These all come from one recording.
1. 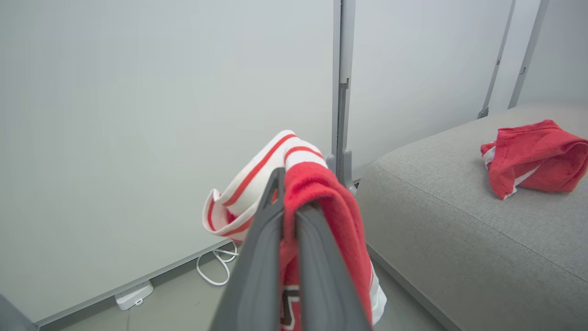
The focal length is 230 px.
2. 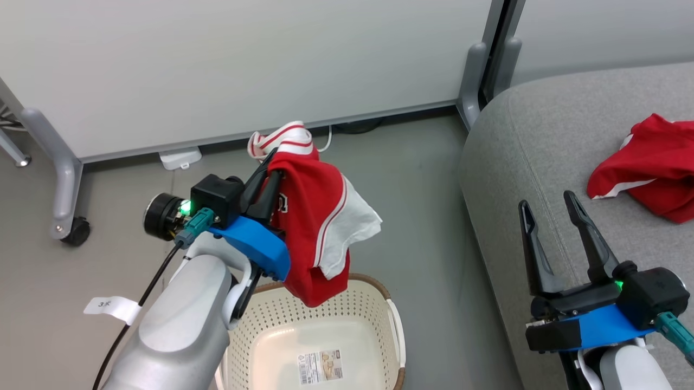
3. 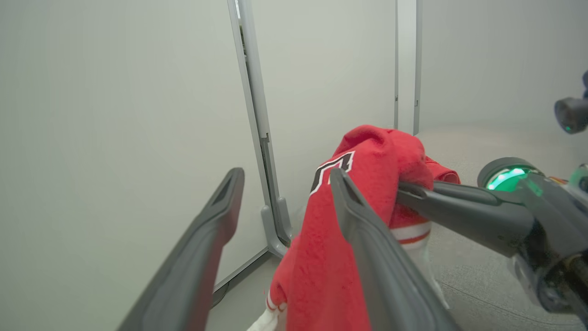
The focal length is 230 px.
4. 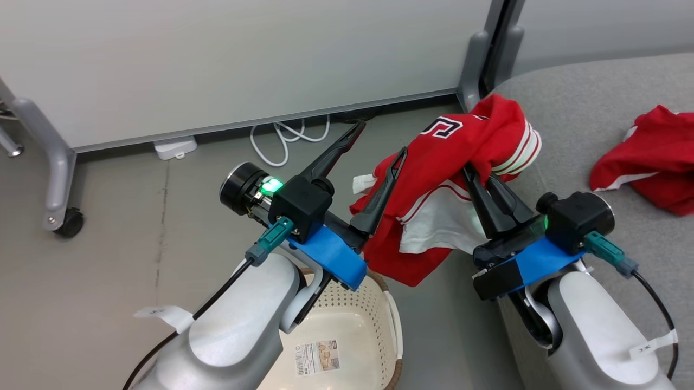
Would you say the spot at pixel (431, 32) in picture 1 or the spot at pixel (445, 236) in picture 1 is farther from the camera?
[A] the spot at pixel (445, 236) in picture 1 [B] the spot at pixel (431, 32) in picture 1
[B] the spot at pixel (431, 32) in picture 1
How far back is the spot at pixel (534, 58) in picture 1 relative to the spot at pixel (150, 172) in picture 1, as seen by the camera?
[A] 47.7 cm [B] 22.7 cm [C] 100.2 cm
[A] 47.7 cm
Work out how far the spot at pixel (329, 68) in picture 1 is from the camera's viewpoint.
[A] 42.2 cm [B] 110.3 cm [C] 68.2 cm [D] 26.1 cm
[C] 68.2 cm
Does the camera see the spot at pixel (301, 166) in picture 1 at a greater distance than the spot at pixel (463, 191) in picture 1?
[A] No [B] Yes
[A] No
